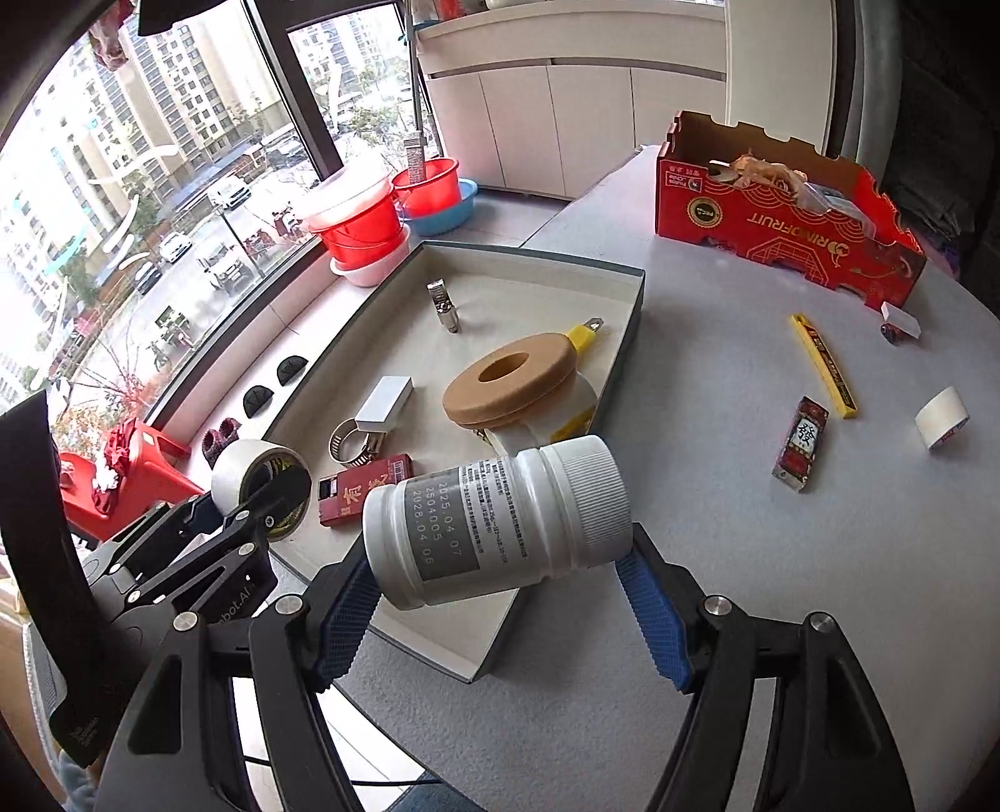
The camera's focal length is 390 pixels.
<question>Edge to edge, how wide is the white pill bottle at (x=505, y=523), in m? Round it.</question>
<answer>0.04 m</answer>
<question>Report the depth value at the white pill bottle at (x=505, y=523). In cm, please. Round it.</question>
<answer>9 cm</answer>
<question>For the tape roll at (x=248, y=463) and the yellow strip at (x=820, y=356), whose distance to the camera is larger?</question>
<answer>the yellow strip</answer>
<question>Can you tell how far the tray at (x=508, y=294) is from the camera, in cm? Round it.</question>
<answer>31 cm</answer>
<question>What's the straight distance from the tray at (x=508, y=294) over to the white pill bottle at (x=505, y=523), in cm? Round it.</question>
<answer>26 cm</answer>
